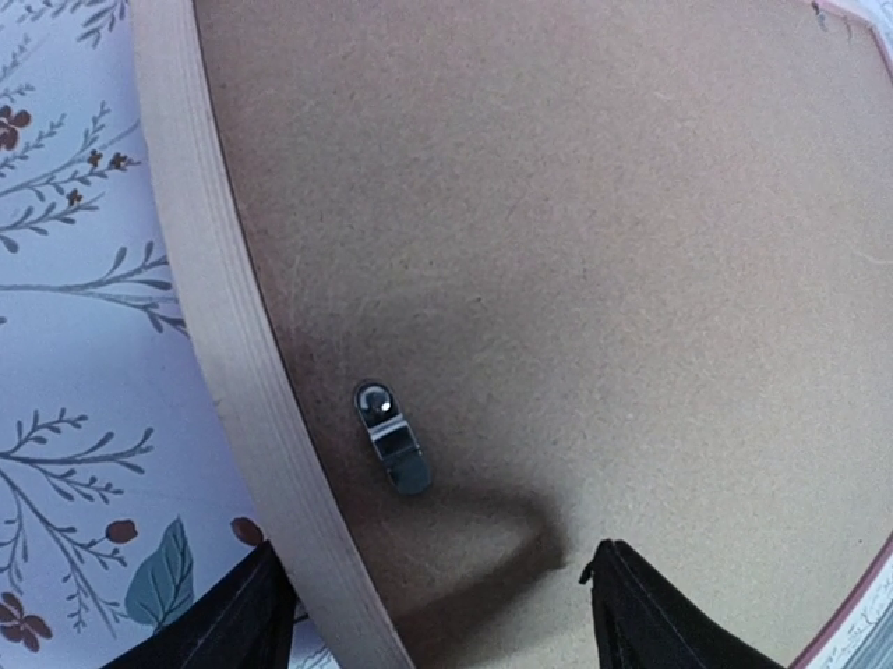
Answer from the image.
Work out how far left or right the small metal clip is from the claw.

Left by 1.3 cm.

Estimate the camera's range to the small metal clip.

10.3 cm.

From the gripper's perspective, how far above or below its aim is the small metal clip?

Up by 2.5 cm.

